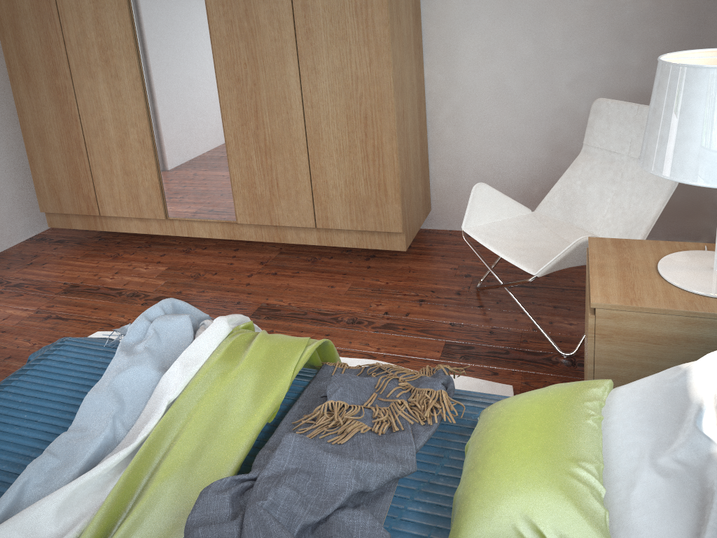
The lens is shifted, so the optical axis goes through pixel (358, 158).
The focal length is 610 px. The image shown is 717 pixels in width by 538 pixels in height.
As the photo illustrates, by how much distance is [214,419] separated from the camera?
1.45 metres

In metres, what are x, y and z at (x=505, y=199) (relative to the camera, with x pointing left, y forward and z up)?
(-0.65, 2.69, -0.18)

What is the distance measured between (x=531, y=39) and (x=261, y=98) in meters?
1.34

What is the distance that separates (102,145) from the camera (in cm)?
328

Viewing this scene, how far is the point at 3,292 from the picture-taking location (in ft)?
10.2

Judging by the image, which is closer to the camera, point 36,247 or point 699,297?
point 699,297

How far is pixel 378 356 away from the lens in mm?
2299

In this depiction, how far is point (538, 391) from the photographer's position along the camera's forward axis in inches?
51.7

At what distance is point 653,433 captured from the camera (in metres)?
1.10

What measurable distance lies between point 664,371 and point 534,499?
46 cm

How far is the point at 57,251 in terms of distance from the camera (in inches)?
141

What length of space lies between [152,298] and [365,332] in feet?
3.61

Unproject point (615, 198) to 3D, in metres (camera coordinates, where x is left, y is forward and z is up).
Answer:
(-1.05, 2.48, -0.16)

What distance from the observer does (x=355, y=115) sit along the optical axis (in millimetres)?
2757

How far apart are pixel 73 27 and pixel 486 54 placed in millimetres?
2113

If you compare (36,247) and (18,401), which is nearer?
(18,401)

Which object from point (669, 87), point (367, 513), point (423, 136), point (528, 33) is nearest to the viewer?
point (367, 513)

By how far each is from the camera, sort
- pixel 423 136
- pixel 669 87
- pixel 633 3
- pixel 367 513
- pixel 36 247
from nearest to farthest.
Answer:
pixel 367 513 → pixel 669 87 → pixel 633 3 → pixel 423 136 → pixel 36 247

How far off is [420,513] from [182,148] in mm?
2292

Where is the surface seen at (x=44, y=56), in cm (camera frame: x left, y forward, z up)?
(167, 325, 54)

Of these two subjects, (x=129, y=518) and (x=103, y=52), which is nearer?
(x=129, y=518)

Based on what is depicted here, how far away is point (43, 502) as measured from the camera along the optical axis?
1.22 m

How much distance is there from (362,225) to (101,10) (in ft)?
5.52
